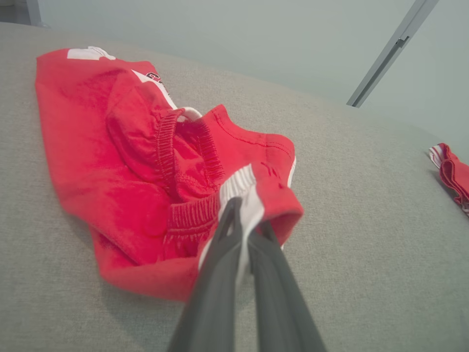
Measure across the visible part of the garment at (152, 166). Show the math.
Actual size ~ 14.6 cm
Opposite edges: (98, 265), (185, 107)
Size in pixels = sqrt((185 - 98)**2 + (265 - 107)**2) = 180 px
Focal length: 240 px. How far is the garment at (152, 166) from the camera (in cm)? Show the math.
Distance from the camera = focal length * actual size / size in pixels = 240 * 14.6 / 180 = 19.5 cm
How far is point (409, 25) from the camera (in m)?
0.689
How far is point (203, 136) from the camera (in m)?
0.234
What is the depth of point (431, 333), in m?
0.235
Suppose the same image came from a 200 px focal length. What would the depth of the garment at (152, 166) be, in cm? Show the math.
Distance from the camera = focal length * actual size / size in pixels = 200 * 14.6 / 180 = 16.2 cm
